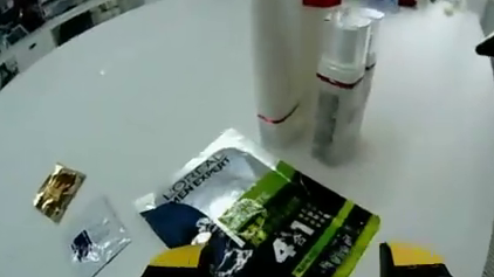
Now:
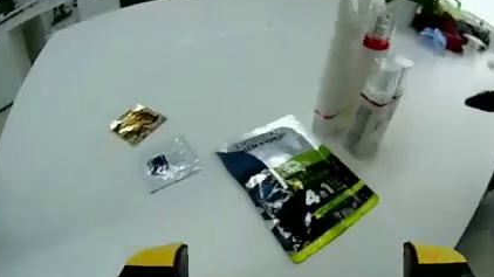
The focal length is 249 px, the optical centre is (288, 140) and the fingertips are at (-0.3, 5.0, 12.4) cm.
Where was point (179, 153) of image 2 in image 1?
[102, 224]
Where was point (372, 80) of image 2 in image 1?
[330, 49]
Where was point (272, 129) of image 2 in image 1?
[208, 156]
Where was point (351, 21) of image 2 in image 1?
out of view
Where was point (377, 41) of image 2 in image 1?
out of view
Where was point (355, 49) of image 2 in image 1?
[289, 12]
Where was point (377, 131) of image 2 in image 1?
[354, 122]
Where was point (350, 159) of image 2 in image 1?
[324, 171]
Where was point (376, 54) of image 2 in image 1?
[326, 11]
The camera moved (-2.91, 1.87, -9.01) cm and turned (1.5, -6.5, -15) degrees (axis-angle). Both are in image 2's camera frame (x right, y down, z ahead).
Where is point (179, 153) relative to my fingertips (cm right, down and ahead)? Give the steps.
Match in image 1: (102, 224)
Lens distortion: too large to triangulate
Depth by eye ≈ 26.4 cm
Right of the camera ≈ -12.5 cm
Down from the camera ≈ 1.5 cm
Offset = (right, down, depth) - fingertips = (-12.5, 1.5, 26.4) - (-0.3, 5.0, 12.4) = (-12.2, -3.5, 14.0) cm
If I closed now, would that point be between the fingertips? no
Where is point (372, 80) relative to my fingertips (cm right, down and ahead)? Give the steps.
Match in image 1: (330, 49)
Lens distortion: small
With the camera's turn undone = (330, 49) rotated by (-1.5, 6.5, 15) degrees = (381, 71)
Shift in x = 381 - 372 = 9 px, too small to triangulate
Depth by eye ≈ 23.5 cm
Right of the camera ≈ 8.5 cm
Down from the camera ≈ -6.1 cm
Offset = (right, down, depth) - fingertips = (8.5, -6.1, 23.5) - (-0.3, 5.0, 12.4) = (8.8, -11.1, 11.1) cm
If I closed now, would that point be between the fingertips? no
